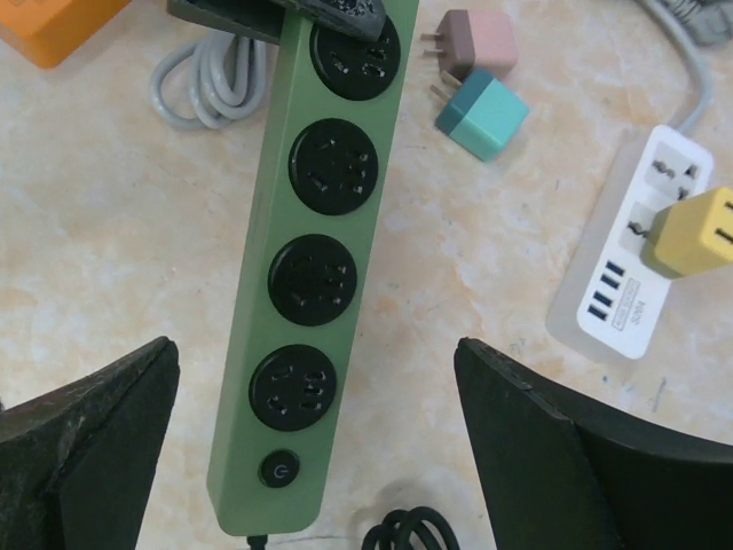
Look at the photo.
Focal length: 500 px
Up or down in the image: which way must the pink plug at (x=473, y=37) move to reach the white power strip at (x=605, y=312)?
down
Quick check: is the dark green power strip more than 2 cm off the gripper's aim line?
yes
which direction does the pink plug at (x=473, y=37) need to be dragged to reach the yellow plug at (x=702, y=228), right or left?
right
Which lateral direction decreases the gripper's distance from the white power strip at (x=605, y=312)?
right
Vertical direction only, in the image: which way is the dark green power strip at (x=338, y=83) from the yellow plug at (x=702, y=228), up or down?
up
